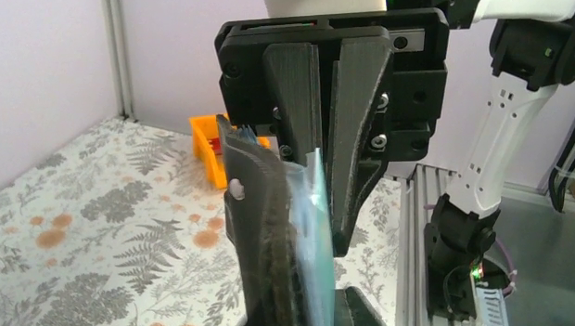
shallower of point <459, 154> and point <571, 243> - Point <571, 243>.
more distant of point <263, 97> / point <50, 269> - Point <50, 269>.
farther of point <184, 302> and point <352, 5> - Point <184, 302>.
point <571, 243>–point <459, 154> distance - 10.9 inches.
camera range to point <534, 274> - 26.0 inches.
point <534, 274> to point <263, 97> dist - 26.8 inches.
